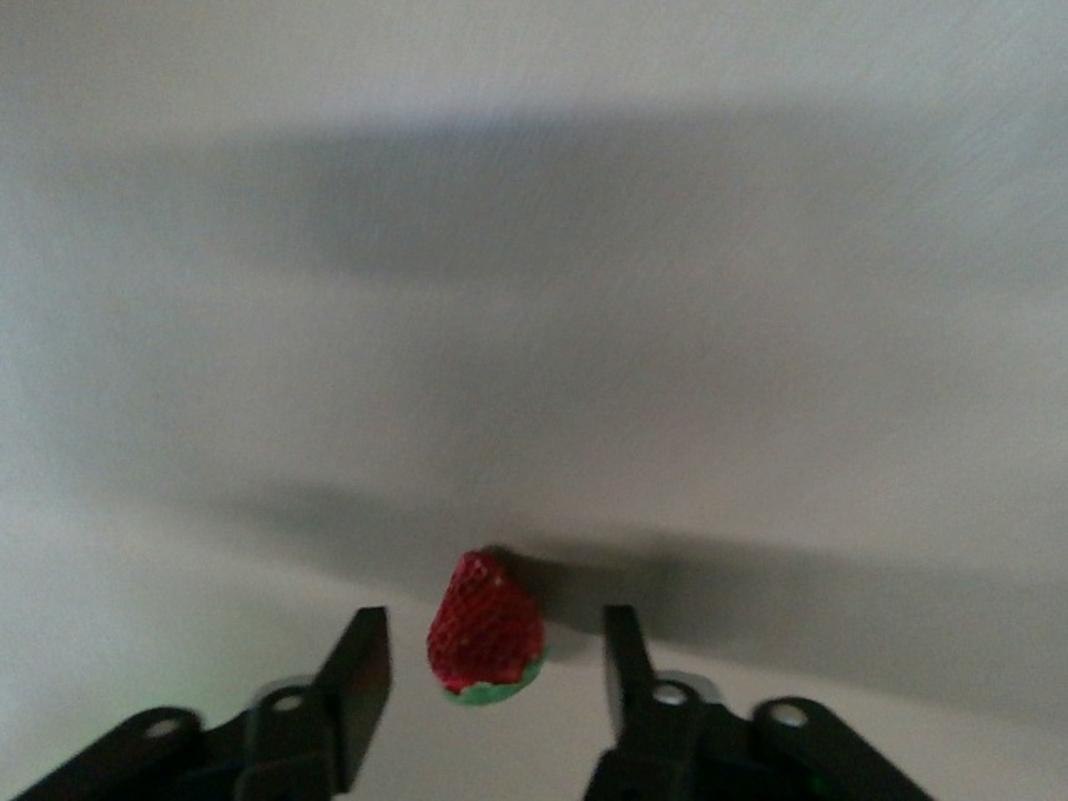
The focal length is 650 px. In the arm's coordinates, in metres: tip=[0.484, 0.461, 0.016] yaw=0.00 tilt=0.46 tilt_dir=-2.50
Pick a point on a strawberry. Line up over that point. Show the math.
Strawberry: at (488, 633)
Going straight down, the gripper lands at: (495, 638)
Gap right in the image ≈ -0.001 m
Gap up in the image ≈ 0.004 m
Image right, in the arm's axes = (cos(yaw), sin(yaw)) = (cos(0.00), sin(0.00)) = (1.000, 0.000)
Image up, in the arm's axes = (-sin(yaw), cos(yaw)) = (0.000, 1.000)
Move = gap right × image right + gap up × image up = -0.001 × (1.000, 0.000) + 0.004 × (0.000, 1.000) = (-0.001, 0.004) m
Goal = tip + move = (0.484, 0.461) + (-0.001, 0.004) = (0.483, 0.465) m
Distance to move = √((-0.001)² + 0.004²) = 0.004 m
Lined up already (within 0.02 m)? 0.004 < 0.02, so yes
